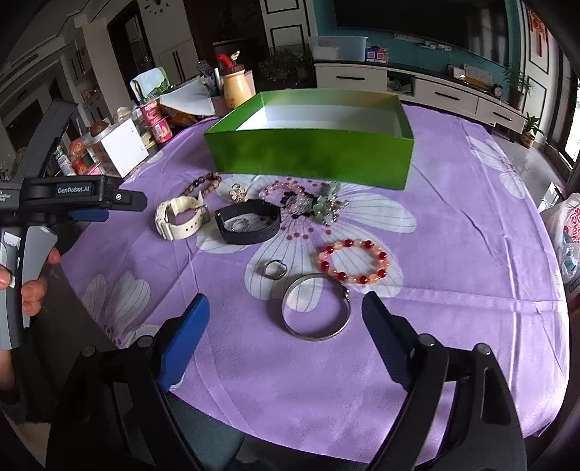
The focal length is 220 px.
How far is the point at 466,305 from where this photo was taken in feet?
0.486

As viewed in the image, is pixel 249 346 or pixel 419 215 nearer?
pixel 249 346

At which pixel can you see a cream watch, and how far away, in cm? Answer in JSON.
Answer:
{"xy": [182, 216], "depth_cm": 27.8}

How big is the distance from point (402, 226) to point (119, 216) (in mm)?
431

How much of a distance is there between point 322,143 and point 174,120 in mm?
481

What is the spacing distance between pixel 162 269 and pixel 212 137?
7.39 inches

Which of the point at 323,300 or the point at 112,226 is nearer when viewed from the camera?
the point at 323,300

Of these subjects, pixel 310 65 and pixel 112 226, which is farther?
pixel 310 65

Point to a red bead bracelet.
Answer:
[353, 261]

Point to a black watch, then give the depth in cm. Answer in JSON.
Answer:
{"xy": [248, 221], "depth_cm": 25.0}

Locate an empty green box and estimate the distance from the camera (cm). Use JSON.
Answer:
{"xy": [308, 156], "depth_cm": 26.1}

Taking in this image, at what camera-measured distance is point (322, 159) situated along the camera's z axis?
259 mm

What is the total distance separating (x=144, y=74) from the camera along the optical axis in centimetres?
46.1

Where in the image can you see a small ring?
(275, 270)

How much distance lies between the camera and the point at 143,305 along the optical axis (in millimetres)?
197

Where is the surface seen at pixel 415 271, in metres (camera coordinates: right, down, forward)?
(0.121, 0.034, 0.183)

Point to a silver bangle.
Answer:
(315, 307)

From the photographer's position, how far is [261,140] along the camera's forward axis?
0.262 metres

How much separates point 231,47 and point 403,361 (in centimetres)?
373.4

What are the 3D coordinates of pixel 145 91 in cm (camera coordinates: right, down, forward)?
(-45.0, -46.0, 49.4)

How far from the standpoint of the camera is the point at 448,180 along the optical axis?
255 mm

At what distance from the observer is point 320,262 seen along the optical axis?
0.208m

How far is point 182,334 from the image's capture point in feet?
0.263
